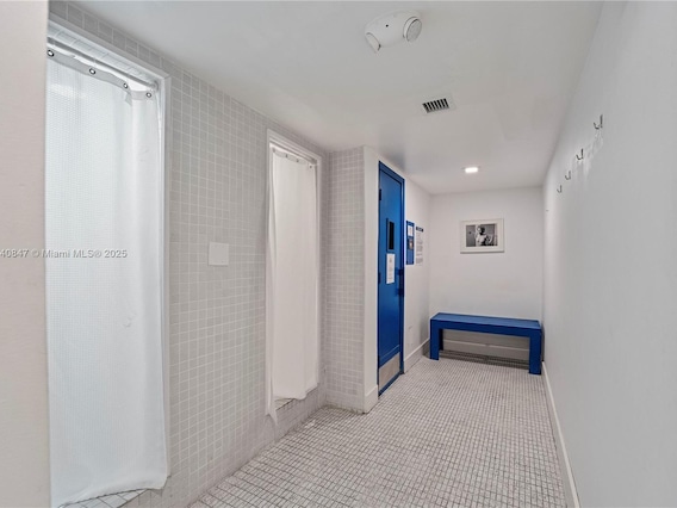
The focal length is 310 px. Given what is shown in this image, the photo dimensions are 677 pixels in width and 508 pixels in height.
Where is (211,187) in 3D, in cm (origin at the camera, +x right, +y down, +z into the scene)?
(-72, -38, 184)

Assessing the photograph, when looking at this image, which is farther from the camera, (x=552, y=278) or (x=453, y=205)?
(x=453, y=205)

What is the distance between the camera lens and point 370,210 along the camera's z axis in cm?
282

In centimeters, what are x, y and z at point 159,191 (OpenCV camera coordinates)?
(-87, -30, 157)

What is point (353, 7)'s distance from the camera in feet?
3.94

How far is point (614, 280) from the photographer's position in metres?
0.99

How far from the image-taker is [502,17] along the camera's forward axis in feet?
3.94

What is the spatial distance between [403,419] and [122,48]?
9.69 ft

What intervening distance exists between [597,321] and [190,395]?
6.43 ft

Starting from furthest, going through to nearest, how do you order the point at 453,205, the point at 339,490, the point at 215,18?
the point at 453,205 → the point at 339,490 → the point at 215,18

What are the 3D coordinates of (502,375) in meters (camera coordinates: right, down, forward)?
(1.88, 1.38, 3.48)

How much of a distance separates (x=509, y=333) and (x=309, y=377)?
246cm

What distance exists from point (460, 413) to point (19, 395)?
9.26ft

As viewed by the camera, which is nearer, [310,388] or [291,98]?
[291,98]

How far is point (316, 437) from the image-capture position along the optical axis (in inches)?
93.1

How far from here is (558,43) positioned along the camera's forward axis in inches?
52.5

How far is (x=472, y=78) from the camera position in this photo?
5.34ft

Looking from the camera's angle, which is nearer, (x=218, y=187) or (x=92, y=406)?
(x=92, y=406)

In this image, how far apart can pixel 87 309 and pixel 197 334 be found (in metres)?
0.53

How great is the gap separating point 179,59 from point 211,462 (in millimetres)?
2163

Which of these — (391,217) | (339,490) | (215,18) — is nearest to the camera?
(215,18)

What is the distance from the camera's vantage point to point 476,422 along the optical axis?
8.05 ft

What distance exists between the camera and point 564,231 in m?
2.03
